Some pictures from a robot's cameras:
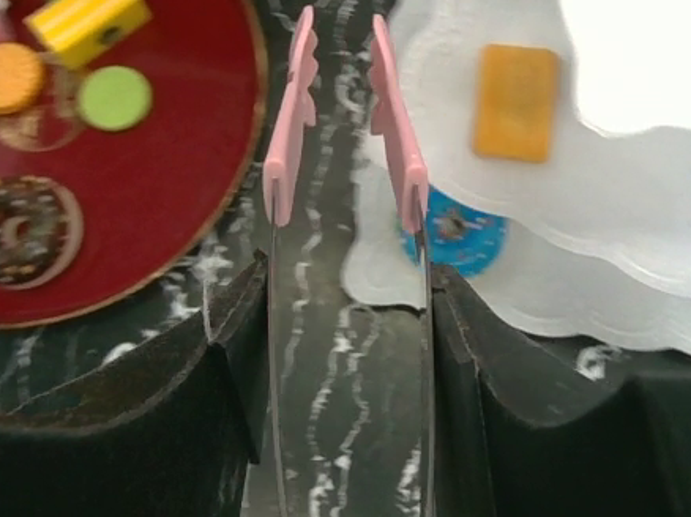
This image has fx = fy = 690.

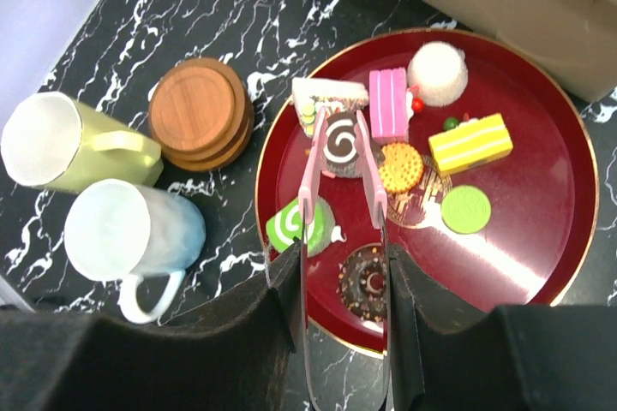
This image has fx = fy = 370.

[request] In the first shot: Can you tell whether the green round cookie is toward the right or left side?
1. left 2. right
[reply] 1.
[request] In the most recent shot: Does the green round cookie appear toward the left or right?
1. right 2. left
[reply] 1.
